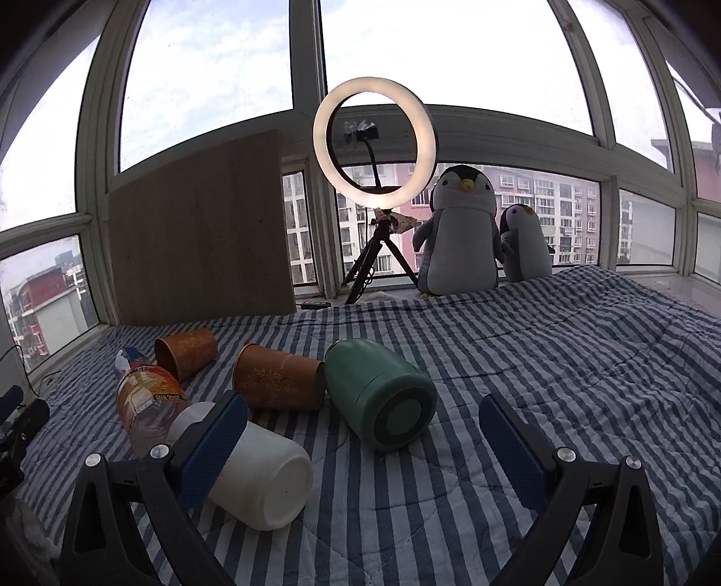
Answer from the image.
Taking the green cup at x=386, y=401 as reference, does the white cup at x=264, y=485 lie to the right or left of it in the picture?
A: right B: left
=> B: left
Toward the tripod at x=361, y=267: does the white cup at x=264, y=485 go closer to the camera or farther from the camera?
A: closer B: farther
=> B: farther
If the tripod at x=361, y=267 stays put, does the green cup at x=386, y=401 need a nudge closer to the camera or farther from the camera to meet it?
A: closer B: farther
=> B: farther
The green cup at x=386, y=401 stays put; if you carried the brown cup at x=274, y=379 there, would you move it right or left across the image?
A: right B: left
=> A: right
Suppose the tripod at x=361, y=267 doesn't move. Would the brown cup at x=274, y=379 have to travel farther from the camera or closer to the camera to reach it?
A: closer B: farther
=> B: farther
On screen, relative to the tripod at x=361, y=267, is the brown cup at x=274, y=379 up or down?
A: down B: up
=> A: down
Quick one: in the image, is the tripod at x=361, y=267 down or up from the green cup at x=386, y=401?
A: down B: up
=> B: up
Is the green cup at x=386, y=401 less broad than 40 mm?
A: Yes B: No
=> B: No
